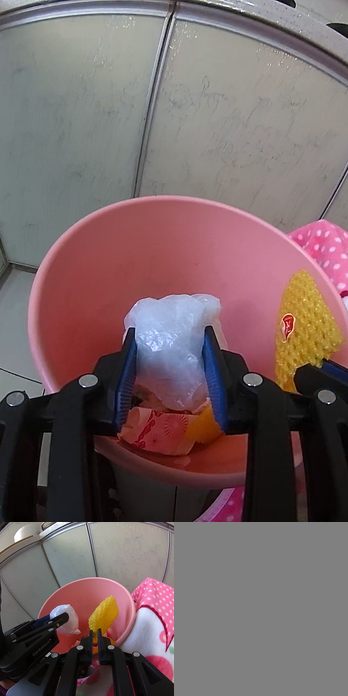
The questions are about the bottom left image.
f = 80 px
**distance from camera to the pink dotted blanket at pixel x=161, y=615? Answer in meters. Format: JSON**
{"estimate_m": 0.11}

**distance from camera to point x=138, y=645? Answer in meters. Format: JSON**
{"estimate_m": 0.09}

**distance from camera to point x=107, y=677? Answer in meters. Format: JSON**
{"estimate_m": 0.07}

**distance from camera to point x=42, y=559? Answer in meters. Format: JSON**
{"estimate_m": 0.46}

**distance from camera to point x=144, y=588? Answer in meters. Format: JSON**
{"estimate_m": 0.18}

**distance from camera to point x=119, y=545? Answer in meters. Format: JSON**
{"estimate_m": 0.28}

